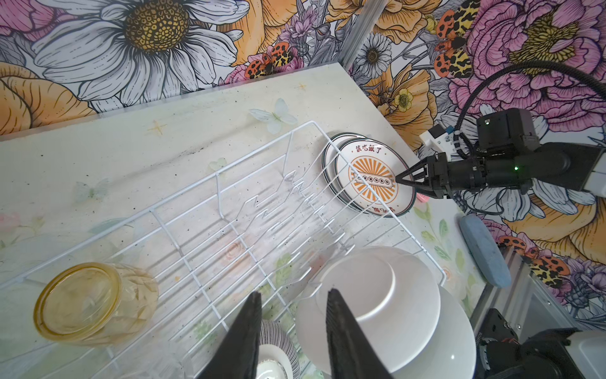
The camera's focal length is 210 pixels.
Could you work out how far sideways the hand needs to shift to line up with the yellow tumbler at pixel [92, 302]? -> Probably 18.7 centimetres to the left.
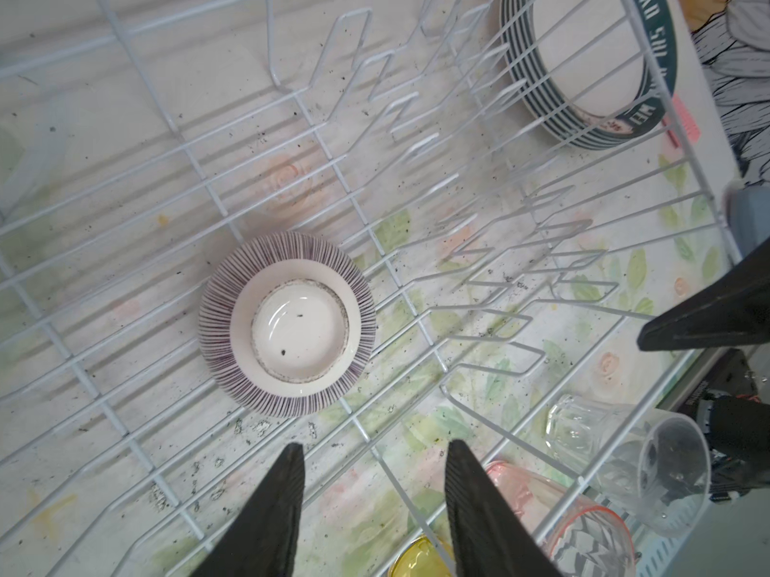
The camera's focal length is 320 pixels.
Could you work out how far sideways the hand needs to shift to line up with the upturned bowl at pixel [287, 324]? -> Probably 4.4 centimetres to the left.
